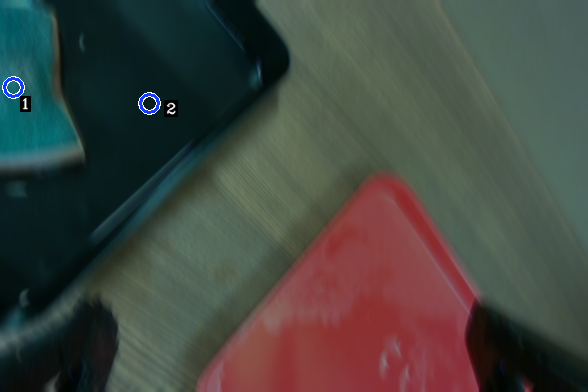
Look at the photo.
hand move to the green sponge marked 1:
158 mm left, 41 mm up, 135 mm forward
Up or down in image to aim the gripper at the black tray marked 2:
up
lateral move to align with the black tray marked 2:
106 mm left
